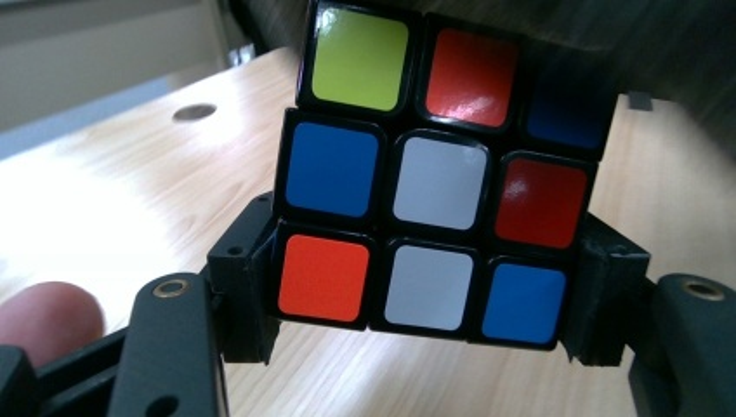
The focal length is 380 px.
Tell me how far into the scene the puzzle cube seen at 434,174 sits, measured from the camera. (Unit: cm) Approximately 7.6 centimeters.
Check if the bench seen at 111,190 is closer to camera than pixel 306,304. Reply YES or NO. NO.
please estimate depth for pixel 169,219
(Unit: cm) Approximately 28.1 centimeters.
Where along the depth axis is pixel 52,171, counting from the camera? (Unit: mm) Approximately 348 millimeters.
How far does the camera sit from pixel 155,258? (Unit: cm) Approximately 25.0 centimeters.
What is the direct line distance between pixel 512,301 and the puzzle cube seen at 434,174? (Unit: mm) Approximately 31 millimeters.
